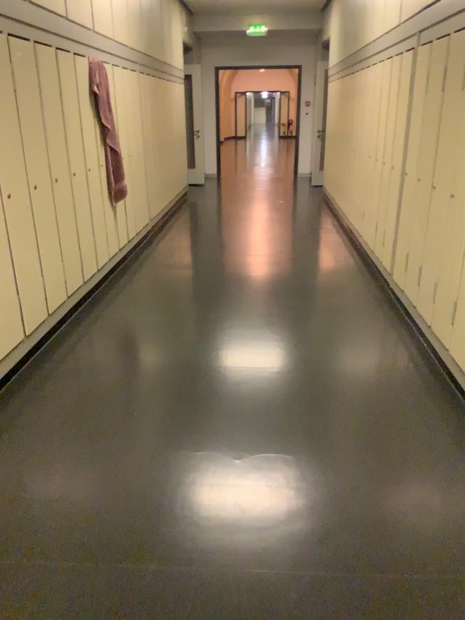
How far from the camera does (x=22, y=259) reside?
283 cm

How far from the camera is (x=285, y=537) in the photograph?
1.77m

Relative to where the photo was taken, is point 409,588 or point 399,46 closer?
point 409,588

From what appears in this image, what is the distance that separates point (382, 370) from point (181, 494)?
56.2 inches

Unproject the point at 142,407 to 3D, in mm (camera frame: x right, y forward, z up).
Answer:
(-444, 2559, -519)

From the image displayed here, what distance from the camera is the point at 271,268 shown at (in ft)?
15.4

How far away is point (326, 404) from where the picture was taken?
256 centimetres

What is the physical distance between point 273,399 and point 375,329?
44.0 inches

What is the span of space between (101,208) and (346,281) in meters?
2.14

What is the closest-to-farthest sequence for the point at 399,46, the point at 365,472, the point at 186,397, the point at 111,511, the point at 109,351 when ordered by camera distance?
1. the point at 111,511
2. the point at 365,472
3. the point at 186,397
4. the point at 109,351
5. the point at 399,46

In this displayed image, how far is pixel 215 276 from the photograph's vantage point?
4539 mm

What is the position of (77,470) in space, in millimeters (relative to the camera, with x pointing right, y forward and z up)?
(-639, 2119, -691)

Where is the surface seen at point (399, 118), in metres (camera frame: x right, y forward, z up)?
(1.21, 3.66, 1.32)

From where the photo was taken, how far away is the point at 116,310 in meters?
3.80

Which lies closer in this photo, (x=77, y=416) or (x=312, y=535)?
(x=312, y=535)

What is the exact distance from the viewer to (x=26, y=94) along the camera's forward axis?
2.81m

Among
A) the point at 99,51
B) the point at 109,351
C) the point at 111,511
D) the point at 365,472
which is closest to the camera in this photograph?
the point at 111,511

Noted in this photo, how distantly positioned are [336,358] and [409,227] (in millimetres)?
1075

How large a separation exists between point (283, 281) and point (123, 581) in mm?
3071

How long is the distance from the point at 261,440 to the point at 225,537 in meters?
0.58

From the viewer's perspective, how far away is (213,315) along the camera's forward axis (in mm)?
3701

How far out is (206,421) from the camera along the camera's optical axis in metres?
2.43

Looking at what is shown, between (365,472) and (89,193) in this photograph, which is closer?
(365,472)
